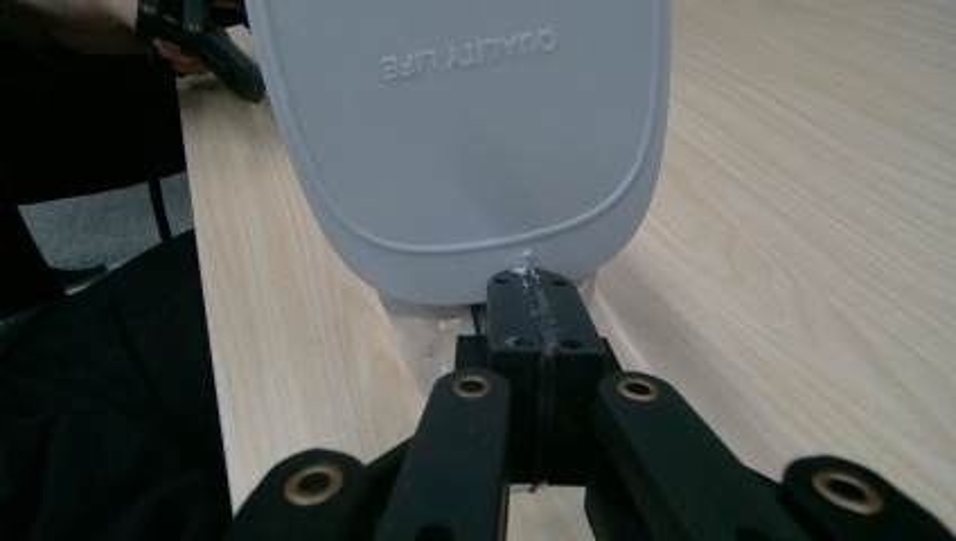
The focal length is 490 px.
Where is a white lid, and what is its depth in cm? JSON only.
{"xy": [472, 111], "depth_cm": 8.9}
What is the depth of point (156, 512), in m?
0.26
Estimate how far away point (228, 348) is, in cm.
22.7
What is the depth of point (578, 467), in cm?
7.9
